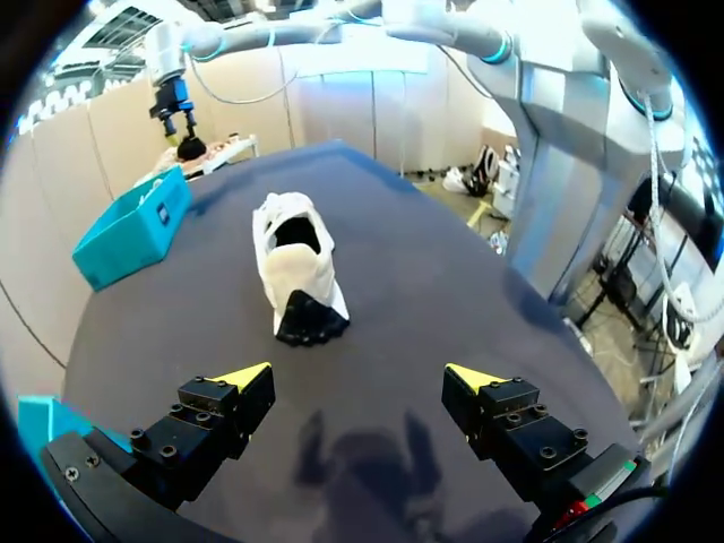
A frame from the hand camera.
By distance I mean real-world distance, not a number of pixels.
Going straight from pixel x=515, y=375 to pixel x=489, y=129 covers 314 cm.
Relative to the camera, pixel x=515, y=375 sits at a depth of 22 cm.
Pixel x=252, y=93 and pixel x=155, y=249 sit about 198 cm from each other.
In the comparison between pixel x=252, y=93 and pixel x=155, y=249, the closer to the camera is pixel x=155, y=249.
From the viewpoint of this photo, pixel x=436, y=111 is 198 cm away.
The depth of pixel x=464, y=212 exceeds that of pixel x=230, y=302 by 169 cm.
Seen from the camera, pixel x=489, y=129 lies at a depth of 224 cm.
